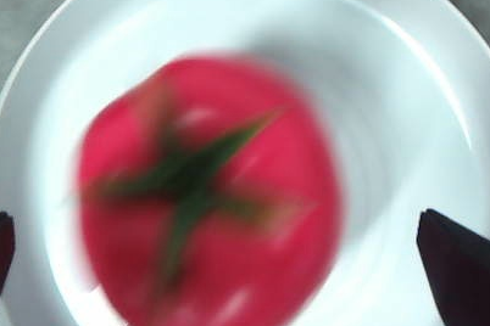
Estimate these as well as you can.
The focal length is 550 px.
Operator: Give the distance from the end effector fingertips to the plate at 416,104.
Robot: approximately 9 cm
